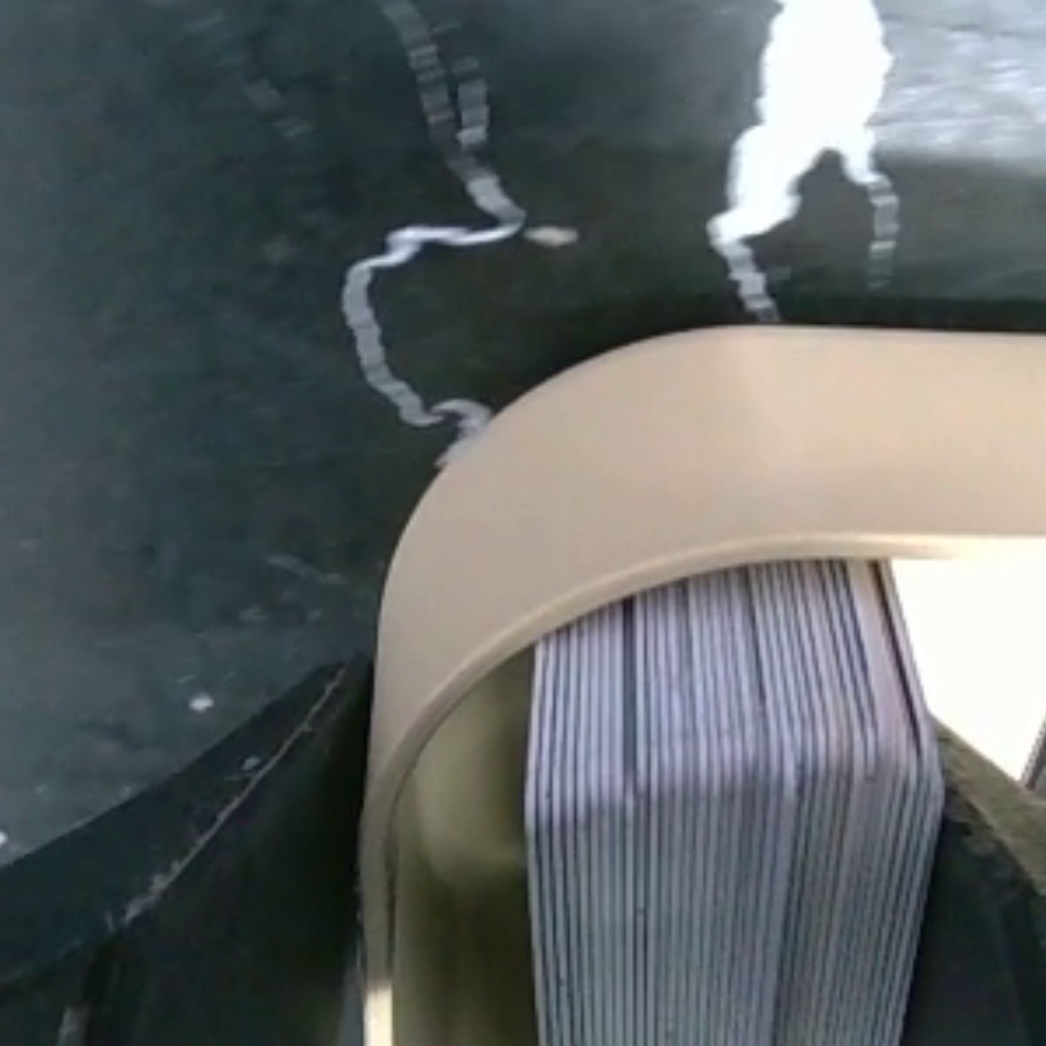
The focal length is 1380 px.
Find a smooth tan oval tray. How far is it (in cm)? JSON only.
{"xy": [701, 449], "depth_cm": 11.6}
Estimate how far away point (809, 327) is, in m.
0.142
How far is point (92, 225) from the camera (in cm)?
12.8
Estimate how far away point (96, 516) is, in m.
0.147
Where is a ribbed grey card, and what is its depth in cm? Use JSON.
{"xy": [732, 753], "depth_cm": 10.1}
